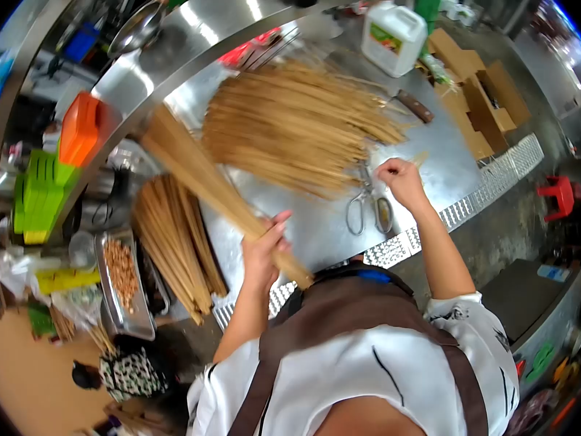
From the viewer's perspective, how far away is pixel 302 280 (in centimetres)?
37.0

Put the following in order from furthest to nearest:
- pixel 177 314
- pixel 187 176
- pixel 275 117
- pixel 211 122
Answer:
pixel 177 314
pixel 211 122
pixel 275 117
pixel 187 176

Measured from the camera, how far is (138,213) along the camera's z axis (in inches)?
24.13

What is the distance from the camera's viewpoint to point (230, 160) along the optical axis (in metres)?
0.597

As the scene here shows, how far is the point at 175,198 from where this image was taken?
1.895ft

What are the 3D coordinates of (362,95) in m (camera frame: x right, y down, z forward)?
(0.191, -0.321, 0.506)

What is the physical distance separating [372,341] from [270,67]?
0.712 meters

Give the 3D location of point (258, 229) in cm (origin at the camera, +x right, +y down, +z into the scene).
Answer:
(-5.2, 1.9, 35.7)

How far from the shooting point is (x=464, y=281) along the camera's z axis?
0.301 metres

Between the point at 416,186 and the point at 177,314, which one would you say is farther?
the point at 177,314

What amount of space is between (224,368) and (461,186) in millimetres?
651

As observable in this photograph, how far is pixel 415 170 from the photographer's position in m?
0.353

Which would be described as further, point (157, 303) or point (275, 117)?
point (157, 303)

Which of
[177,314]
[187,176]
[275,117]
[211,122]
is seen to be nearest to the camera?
[187,176]

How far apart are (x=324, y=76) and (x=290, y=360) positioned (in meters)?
0.638

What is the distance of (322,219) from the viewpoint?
1.806ft

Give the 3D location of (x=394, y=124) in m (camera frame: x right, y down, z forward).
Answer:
(0.267, -0.240, 0.493)

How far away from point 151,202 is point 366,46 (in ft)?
2.544

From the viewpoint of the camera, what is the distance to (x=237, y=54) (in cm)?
55.6

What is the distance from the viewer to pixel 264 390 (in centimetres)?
18.5

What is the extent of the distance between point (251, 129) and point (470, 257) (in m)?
1.655

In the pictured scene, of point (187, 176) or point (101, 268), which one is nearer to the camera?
point (187, 176)

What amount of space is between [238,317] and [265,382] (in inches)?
6.48
